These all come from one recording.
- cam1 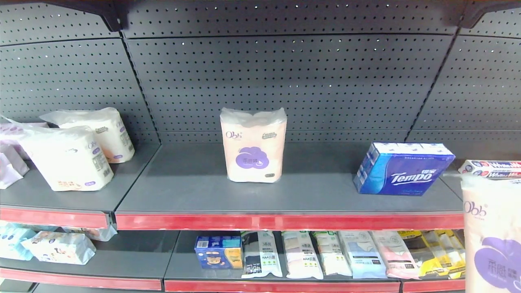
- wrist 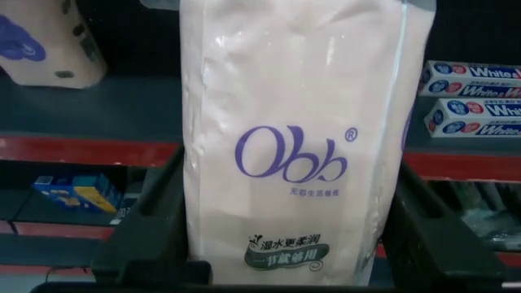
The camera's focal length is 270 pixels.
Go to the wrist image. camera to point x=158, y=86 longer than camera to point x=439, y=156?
Yes.
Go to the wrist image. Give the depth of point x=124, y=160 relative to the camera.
That's 39.9 centimeters.
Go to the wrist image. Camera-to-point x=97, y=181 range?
Estimated at 66.7 centimeters.
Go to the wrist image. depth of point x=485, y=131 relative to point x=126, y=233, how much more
Estimated 29.8 centimeters.
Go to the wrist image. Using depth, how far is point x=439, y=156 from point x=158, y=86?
It comes to 44.8 centimeters.
